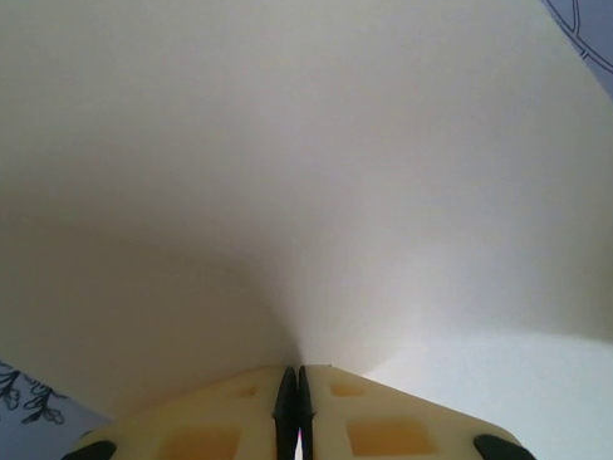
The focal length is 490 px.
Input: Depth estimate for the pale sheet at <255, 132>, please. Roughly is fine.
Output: 8 cm, roughly.
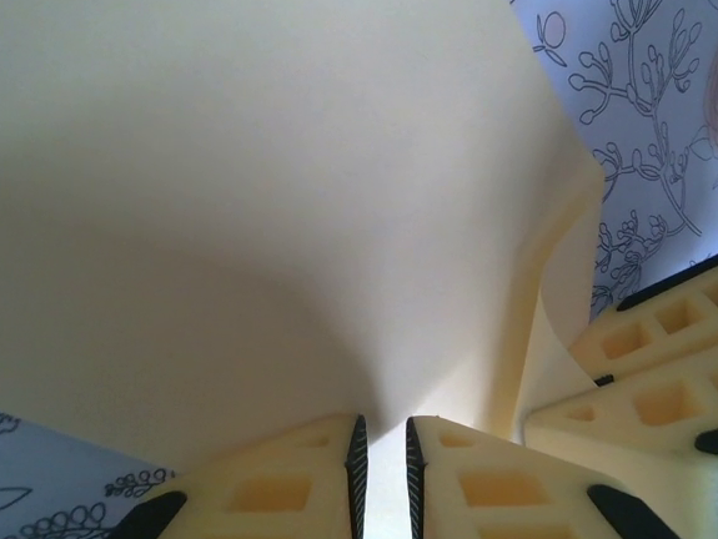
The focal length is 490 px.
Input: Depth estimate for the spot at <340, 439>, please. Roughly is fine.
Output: 8 cm, roughly.
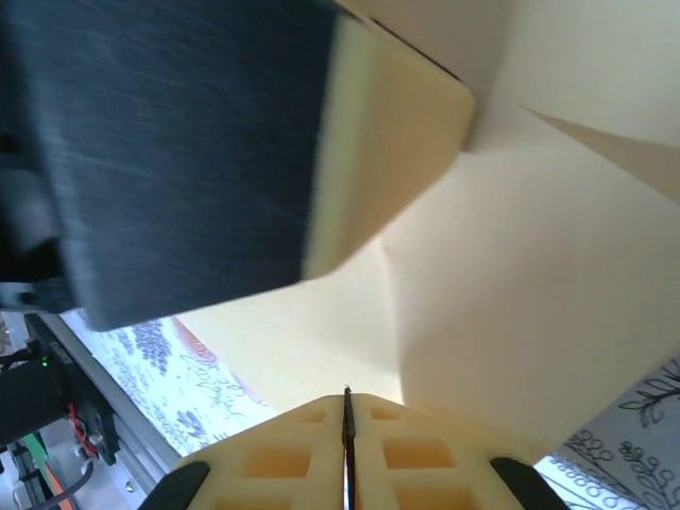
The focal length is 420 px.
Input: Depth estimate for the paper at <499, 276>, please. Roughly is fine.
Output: 8 cm, roughly.
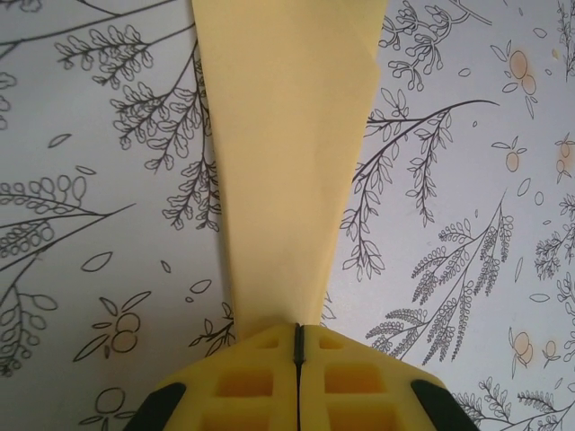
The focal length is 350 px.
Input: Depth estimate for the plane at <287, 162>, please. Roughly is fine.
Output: 10 cm, roughly.
